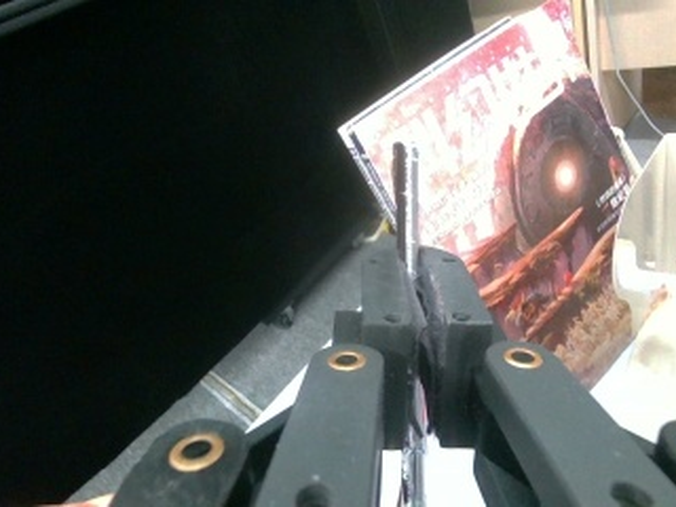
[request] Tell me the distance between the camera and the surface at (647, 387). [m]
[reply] around 0.322 metres
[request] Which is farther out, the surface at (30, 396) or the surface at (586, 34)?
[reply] the surface at (586, 34)
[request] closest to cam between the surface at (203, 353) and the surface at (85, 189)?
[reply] the surface at (85, 189)
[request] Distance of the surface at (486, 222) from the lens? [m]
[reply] around 0.275 metres
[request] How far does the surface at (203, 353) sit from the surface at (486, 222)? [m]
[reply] around 1.204 metres
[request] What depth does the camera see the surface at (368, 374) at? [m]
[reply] around 0.067 metres
